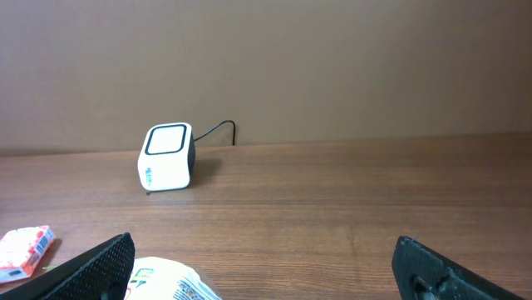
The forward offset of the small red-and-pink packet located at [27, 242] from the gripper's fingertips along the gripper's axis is 19.9 cm.
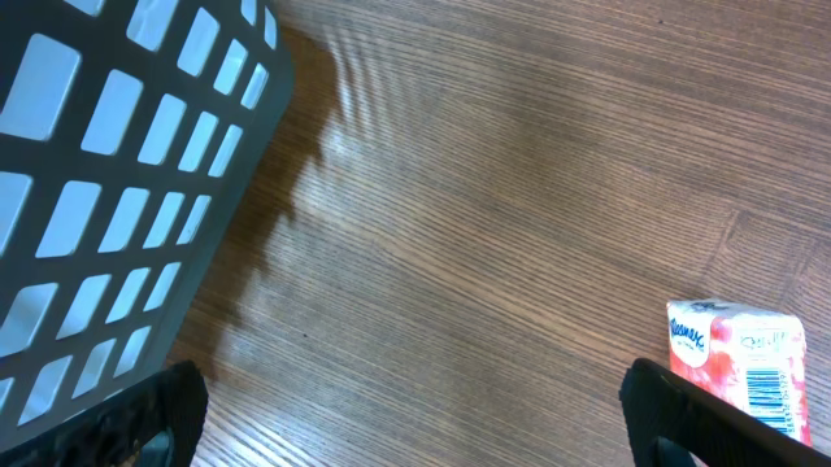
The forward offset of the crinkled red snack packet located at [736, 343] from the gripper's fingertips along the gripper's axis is 5.7 cm.
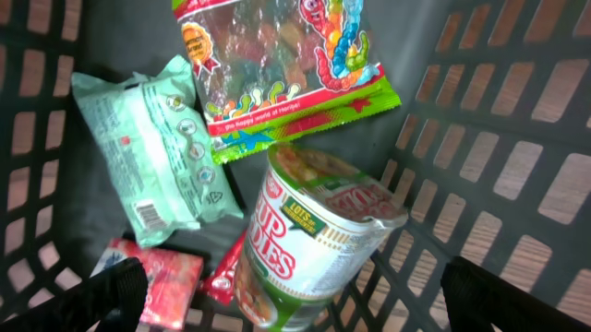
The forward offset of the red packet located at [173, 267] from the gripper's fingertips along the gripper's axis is 10.1 cm.
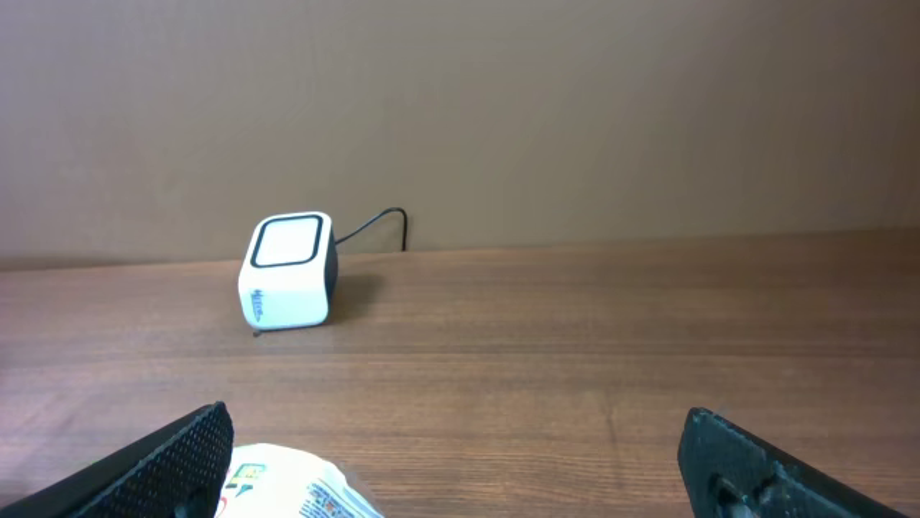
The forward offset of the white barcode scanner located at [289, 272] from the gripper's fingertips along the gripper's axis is 35.1 cm.
